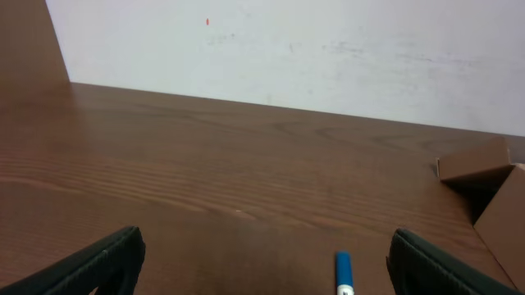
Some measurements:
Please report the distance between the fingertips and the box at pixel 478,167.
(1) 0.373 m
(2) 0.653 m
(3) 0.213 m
1
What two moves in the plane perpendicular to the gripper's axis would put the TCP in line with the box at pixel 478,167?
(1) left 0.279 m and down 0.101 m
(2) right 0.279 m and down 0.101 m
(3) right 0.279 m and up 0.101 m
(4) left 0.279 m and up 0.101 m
2
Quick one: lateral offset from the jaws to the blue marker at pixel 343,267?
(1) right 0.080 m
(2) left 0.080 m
1
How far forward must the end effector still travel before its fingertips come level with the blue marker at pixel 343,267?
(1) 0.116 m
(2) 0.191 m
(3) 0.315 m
1
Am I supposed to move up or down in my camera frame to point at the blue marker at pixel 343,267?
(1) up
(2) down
2
